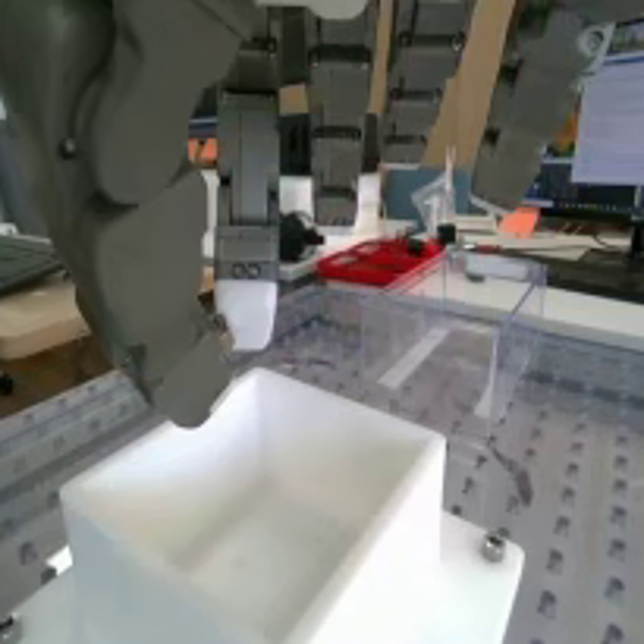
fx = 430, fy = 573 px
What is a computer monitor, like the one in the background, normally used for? It is used to display text and pictures from a computer.
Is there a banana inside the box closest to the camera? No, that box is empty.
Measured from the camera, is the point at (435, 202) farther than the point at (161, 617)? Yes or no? Yes.
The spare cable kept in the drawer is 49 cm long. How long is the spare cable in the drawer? 49 cm
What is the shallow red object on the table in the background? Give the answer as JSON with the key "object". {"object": "tray"}
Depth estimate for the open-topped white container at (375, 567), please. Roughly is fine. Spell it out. One hundred thirty-seven millimetres.
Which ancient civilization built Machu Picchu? Machu Picchu was built by the Inca.
